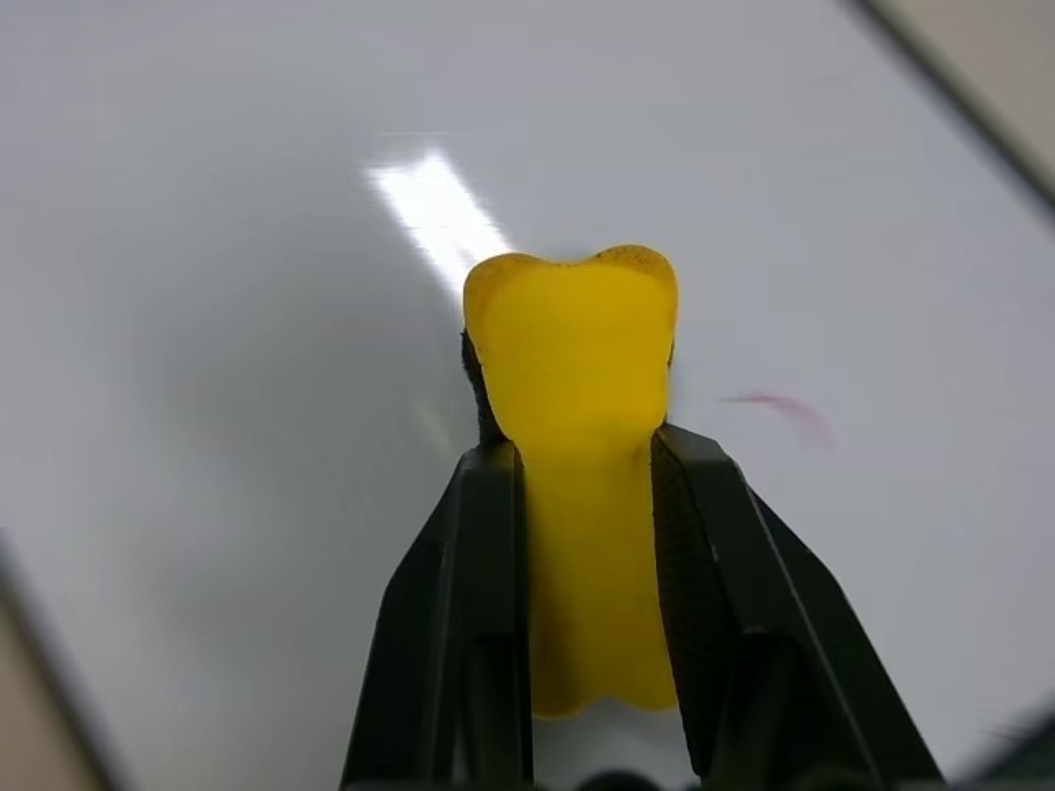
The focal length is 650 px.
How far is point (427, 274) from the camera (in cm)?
12.3
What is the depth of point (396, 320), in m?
0.122
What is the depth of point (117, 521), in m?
0.115
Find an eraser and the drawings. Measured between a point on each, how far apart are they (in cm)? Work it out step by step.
Eraser: at (574, 493), depth ~ 9.5 cm
Drawings: at (785, 409), depth ~ 11.8 cm
Offset across the image ~ 4.2 cm
Depth offset = 11.8 - 9.5 = 2.3 cm
Straight-line distance = sqrt(offset across the image**2 + depth offset**2) = sqrt(4.2**2 + 2.3**2) = 4.8 cm
